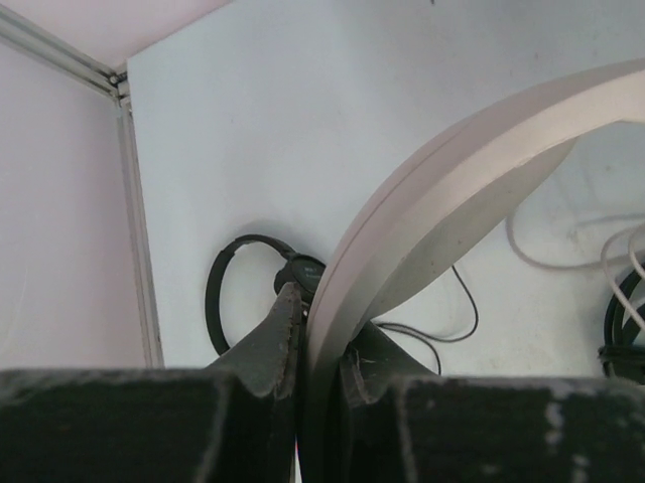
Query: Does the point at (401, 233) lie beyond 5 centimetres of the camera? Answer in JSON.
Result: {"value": true}
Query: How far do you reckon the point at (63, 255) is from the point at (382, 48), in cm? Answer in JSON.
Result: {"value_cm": 47.7}
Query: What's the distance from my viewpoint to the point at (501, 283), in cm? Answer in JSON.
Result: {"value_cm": 42.4}
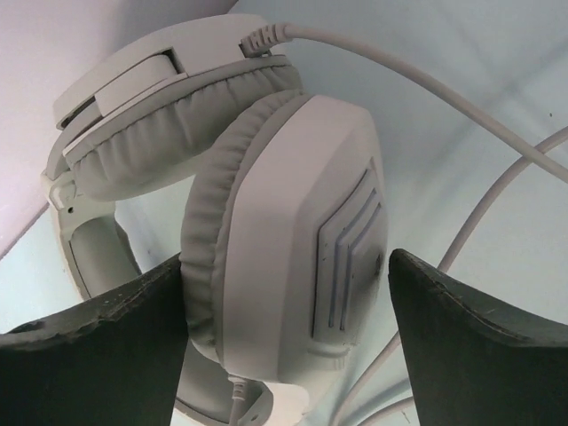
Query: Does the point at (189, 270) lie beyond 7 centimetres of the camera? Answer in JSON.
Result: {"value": true}
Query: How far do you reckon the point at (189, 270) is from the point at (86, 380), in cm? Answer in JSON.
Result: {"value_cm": 4.3}
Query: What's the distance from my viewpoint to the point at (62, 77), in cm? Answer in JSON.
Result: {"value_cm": 21.6}
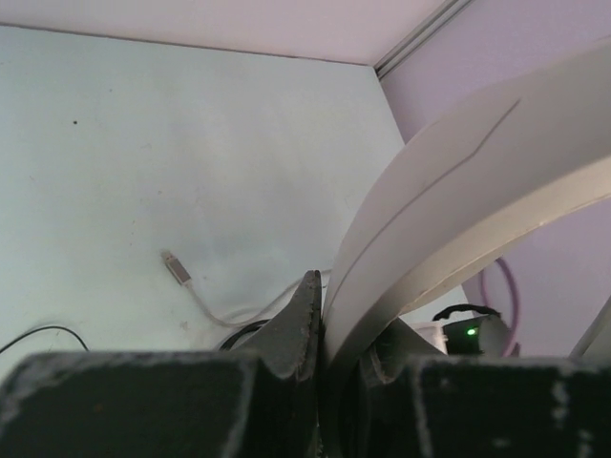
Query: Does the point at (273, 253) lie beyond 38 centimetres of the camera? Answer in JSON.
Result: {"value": true}
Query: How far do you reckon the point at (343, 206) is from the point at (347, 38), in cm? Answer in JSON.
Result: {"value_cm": 35.6}
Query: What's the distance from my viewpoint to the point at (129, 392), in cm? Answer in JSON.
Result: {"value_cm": 3.4}
